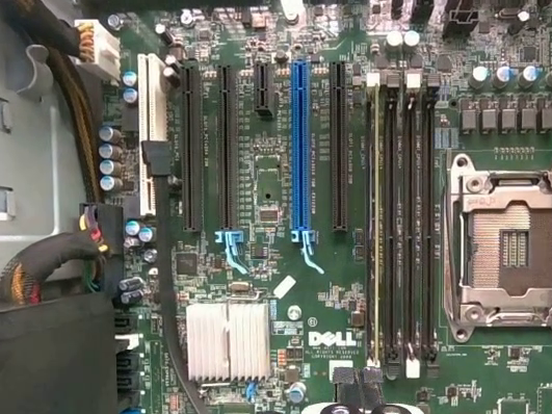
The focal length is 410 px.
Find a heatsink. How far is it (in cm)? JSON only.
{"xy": [227, 342], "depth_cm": 22.8}
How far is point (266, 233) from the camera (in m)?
0.233
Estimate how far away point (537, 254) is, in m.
0.224
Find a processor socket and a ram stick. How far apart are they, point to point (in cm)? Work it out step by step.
Processor socket: at (513, 243), depth ≈ 22.4 cm
Ram stick: at (374, 225), depth ≈ 21.8 cm
Difference across the image ≈ 7.7 cm
Depth difference = 22.4 - 21.8 = 0.6 cm
Distance = √(difference across the image² + depth difference²) = √(7.7² + 0.6²) = 7.7 cm
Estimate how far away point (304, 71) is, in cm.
21.9
